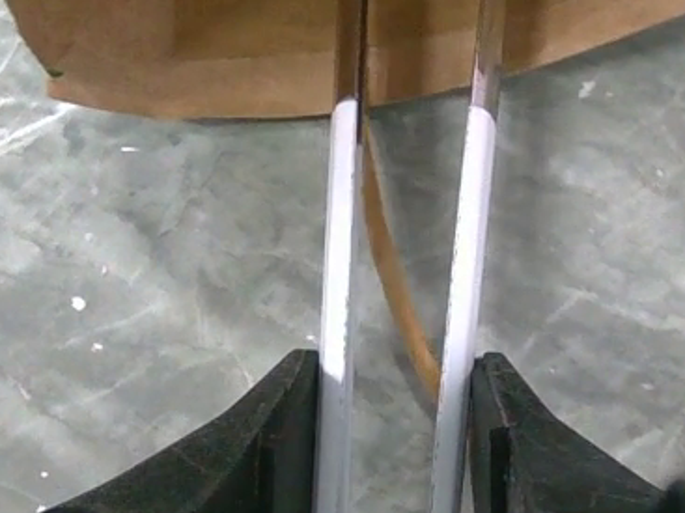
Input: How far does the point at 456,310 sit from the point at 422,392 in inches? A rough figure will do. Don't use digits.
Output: One inch.
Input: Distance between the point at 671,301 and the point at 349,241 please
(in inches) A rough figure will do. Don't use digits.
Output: Three inches.
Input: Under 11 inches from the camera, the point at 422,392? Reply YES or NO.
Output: YES.
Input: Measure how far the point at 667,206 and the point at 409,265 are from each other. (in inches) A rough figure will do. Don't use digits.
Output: Two inches.
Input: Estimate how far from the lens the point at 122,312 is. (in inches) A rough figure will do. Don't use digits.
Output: Seven inches.
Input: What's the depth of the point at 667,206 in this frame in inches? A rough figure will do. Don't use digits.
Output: Six inches.
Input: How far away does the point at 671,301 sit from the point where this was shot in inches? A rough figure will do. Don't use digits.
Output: Six inches.
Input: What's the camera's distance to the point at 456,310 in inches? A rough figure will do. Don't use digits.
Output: Six inches.
